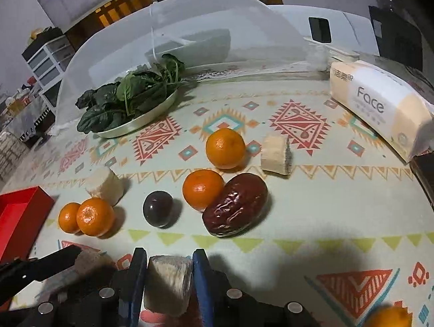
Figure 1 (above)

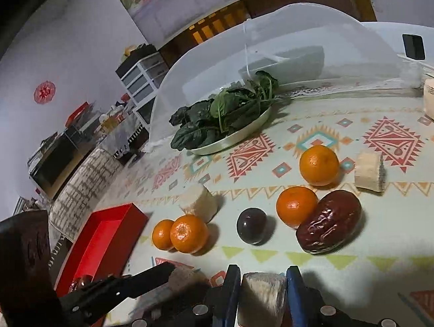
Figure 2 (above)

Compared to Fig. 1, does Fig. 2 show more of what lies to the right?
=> No
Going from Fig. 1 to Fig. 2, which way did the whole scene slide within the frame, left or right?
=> Right
